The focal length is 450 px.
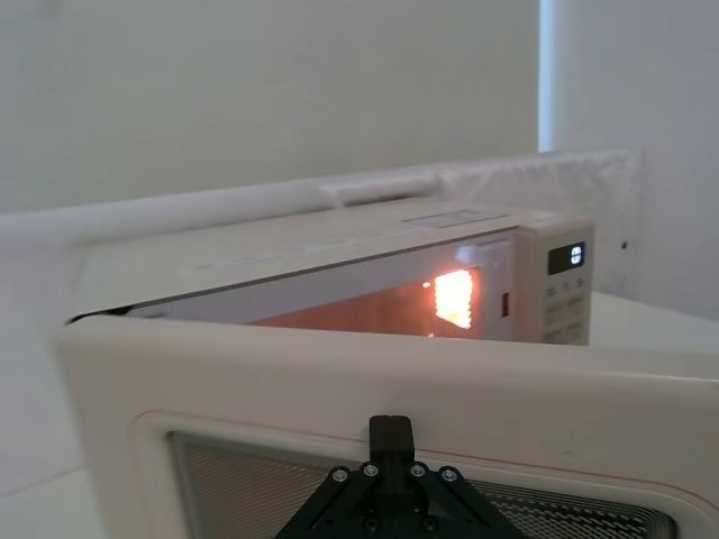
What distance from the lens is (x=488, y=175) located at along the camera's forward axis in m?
0.73

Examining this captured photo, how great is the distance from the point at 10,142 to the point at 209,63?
252 millimetres

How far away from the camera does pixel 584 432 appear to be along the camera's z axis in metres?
0.16

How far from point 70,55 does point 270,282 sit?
0.45 meters

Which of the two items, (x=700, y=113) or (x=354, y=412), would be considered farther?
(x=700, y=113)

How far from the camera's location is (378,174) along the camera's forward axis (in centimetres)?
64.3

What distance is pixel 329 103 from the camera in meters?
0.70

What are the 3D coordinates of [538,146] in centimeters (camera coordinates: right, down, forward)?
(39.2, -27.6, 99.5)

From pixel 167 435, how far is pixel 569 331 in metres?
0.37

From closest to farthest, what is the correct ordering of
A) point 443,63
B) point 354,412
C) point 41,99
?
point 354,412 → point 41,99 → point 443,63

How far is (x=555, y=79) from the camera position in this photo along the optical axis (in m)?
0.98

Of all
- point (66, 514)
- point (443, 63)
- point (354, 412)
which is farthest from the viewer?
point (443, 63)

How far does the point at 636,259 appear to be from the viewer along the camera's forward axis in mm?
959

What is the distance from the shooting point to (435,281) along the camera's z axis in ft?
1.22

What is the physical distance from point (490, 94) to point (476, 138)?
0.298 ft

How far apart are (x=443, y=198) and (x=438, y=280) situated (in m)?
0.34

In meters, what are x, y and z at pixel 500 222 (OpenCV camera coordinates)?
(0.126, -0.043, 0.412)

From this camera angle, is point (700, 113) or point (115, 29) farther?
point (700, 113)

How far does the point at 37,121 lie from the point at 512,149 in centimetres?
82.8

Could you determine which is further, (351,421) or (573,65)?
(573,65)

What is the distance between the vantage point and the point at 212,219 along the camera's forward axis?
0.53m

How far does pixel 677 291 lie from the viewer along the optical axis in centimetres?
89.6

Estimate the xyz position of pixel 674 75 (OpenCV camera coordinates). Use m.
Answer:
(0.578, -0.361, 0.821)
